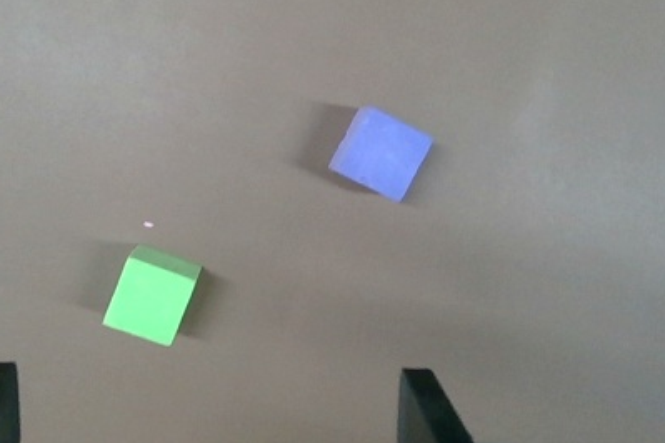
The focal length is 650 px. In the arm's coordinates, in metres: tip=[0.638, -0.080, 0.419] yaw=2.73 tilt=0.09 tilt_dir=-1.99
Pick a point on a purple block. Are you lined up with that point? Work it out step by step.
Purple block: pixel (380, 154)
Spot straight below the gripper: (239, 227)
Offset right in the picture ≈ 0.116 m
Offset up in the picture ≈ 0.064 m
Picture right, in the arm's axes = (cos(yaw), sin(yaw)) = (cos(2.73), sin(2.73)) = (-0.916, 0.400)
Picture up, in the arm's axes = (-sin(yaw), cos(yaw)) = (-0.400, -0.916)
Move = offset right × picture right + offset up × picture up = 0.116 × (-0.916, 0.400) + 0.064 × (-0.400, -0.916) = (-0.132, -0.012) m
Target = tip + move = (0.638, -0.080) + (-0.132, -0.012) = (0.506, -0.092) m
Distance to move = √((-0.132)² + (-0.012)²) = 0.133 m
Lined up (within 0.02 m)? 0.133 ≥ 0.02, so no
